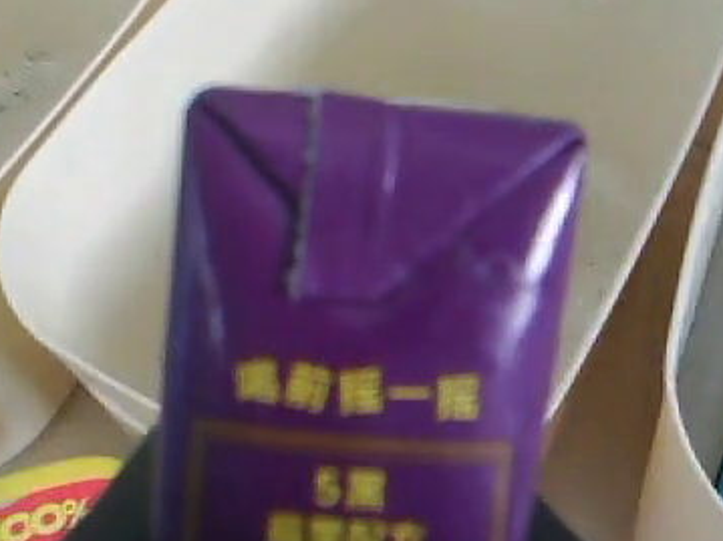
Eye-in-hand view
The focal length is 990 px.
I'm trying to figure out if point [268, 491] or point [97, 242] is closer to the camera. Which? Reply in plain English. That's point [268, 491].
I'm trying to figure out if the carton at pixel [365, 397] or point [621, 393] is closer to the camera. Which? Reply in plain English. That's the carton at pixel [365, 397].
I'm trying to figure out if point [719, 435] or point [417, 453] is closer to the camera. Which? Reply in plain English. That's point [417, 453].
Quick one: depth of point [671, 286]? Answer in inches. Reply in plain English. 16.8 in.
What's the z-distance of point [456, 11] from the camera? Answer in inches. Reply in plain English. It's about 17.2 in away.
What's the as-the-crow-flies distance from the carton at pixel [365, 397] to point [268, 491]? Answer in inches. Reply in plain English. It's about 0.4 in.
